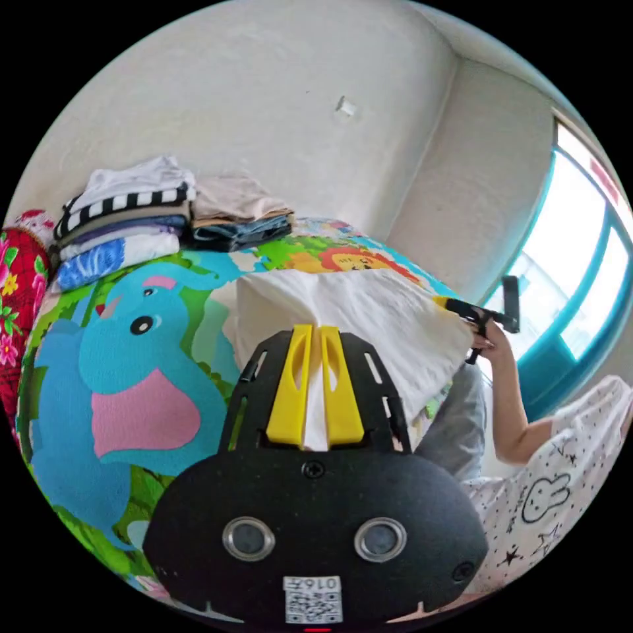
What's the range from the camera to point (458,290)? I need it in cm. 148.2 cm
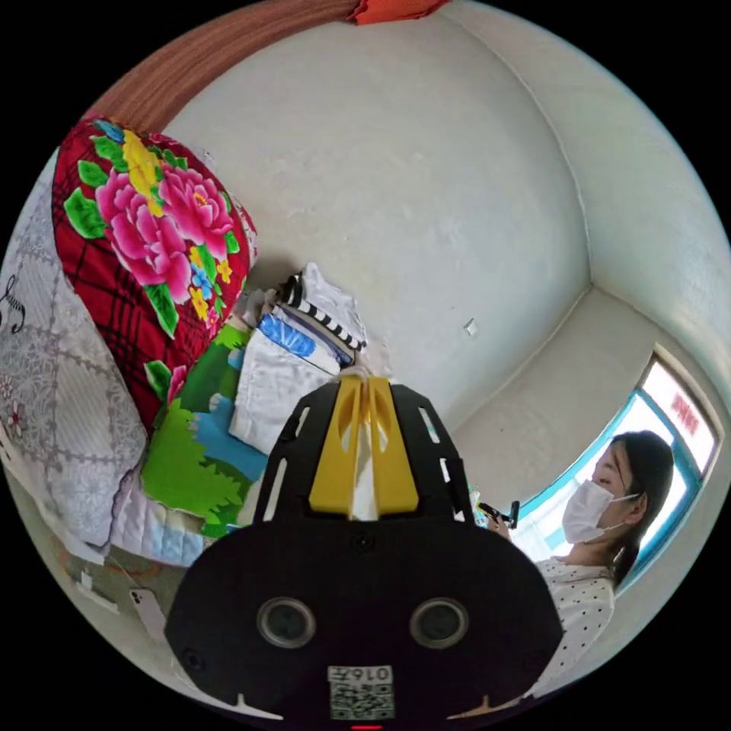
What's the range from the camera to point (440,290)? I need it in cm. 126.5 cm
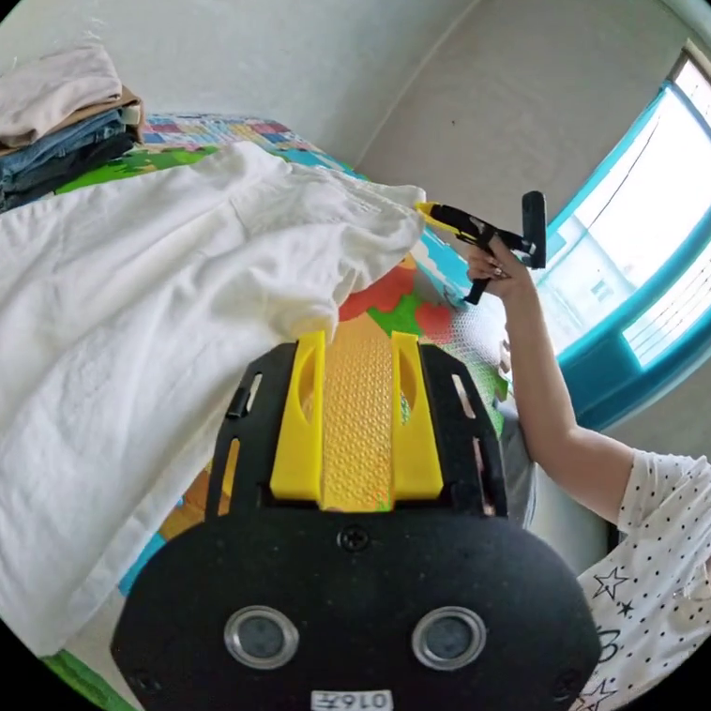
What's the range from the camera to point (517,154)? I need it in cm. 91.7 cm
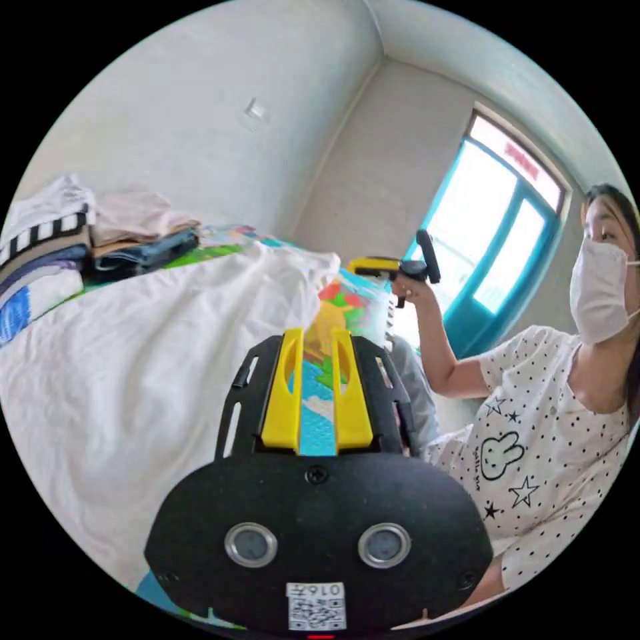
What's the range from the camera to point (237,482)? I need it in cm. 4.1 cm
